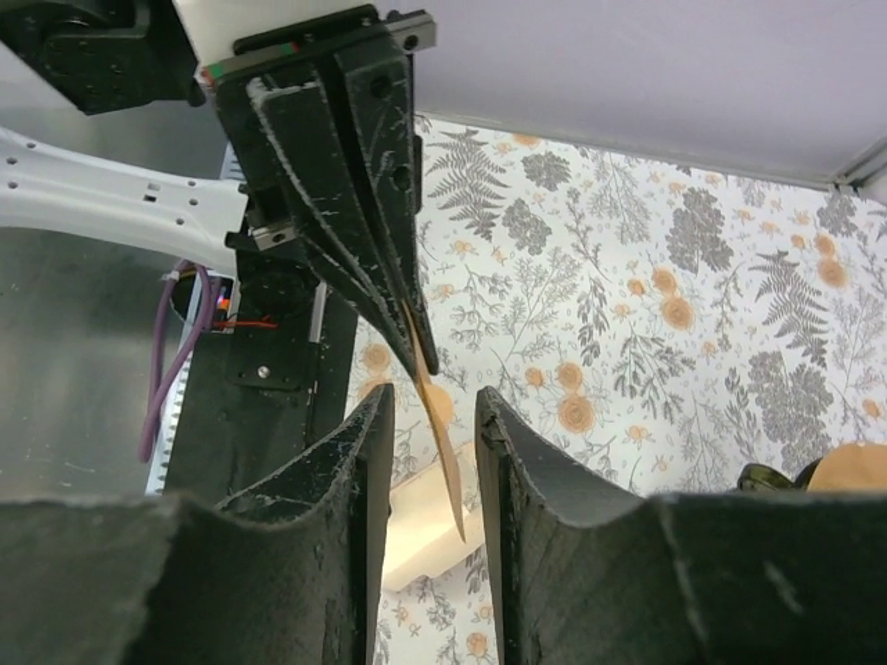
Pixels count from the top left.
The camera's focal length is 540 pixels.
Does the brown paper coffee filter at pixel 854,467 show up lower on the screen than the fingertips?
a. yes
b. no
a. yes
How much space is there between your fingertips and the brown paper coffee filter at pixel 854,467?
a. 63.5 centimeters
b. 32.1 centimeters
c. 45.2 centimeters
b. 32.1 centimeters
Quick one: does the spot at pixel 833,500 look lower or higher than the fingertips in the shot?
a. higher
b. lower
b. lower
